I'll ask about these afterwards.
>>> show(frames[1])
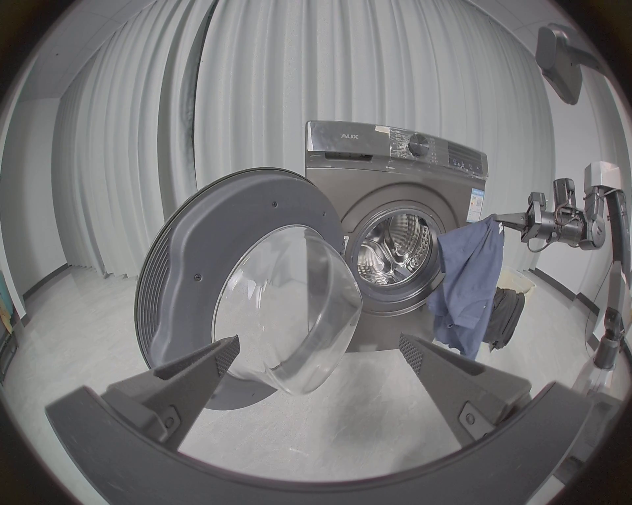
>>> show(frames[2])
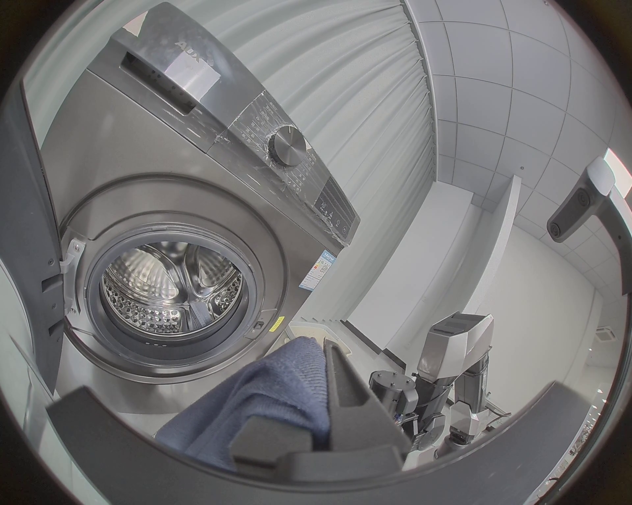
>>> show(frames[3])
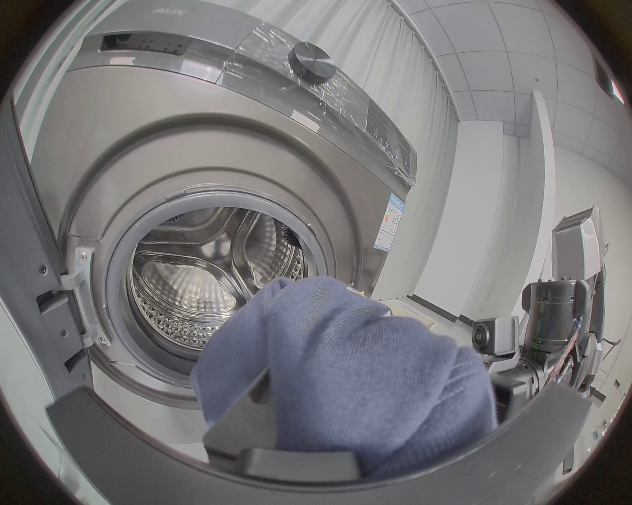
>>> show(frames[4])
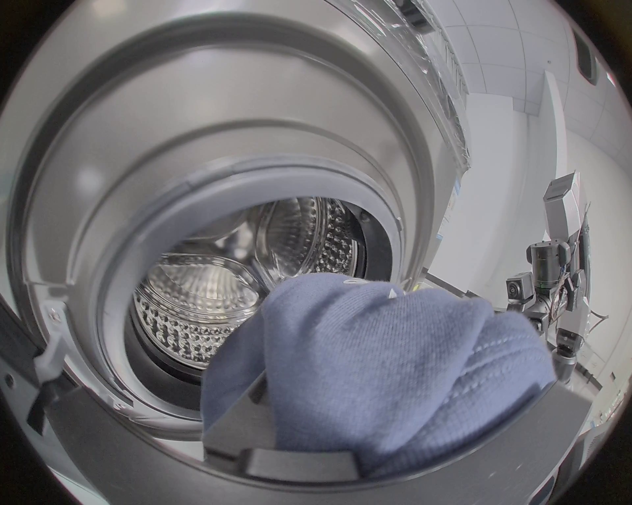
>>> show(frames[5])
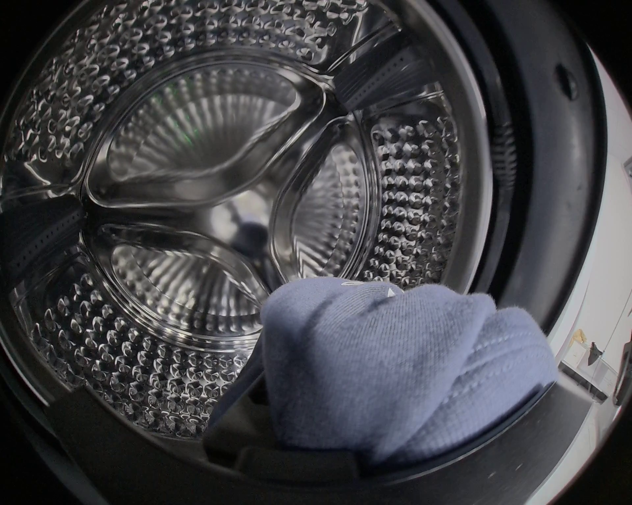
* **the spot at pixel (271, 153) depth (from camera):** 22 cm.
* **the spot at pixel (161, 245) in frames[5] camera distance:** 20 cm.
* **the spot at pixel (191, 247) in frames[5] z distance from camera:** 22 cm.
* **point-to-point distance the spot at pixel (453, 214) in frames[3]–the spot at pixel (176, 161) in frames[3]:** 270 cm.
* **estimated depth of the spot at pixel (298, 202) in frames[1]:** 26 cm.
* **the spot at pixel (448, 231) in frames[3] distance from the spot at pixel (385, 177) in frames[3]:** 235 cm.
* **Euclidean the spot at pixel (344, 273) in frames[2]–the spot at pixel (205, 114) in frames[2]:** 174 cm.
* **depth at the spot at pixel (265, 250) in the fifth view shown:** 27 cm.
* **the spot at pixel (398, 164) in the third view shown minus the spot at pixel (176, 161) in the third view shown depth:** 15 cm.
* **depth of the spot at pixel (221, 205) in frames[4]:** 7 cm.
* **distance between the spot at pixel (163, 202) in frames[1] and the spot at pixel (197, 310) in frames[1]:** 108 cm.
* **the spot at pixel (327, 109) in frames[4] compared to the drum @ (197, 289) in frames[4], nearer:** The spot at pixel (327, 109) in frames[4].
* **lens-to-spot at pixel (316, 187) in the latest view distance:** 27 cm.
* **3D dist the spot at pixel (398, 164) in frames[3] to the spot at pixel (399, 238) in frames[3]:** 137 cm.
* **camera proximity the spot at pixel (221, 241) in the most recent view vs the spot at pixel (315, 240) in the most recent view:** The spot at pixel (221, 241) in the most recent view.
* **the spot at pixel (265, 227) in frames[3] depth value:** 52 cm.
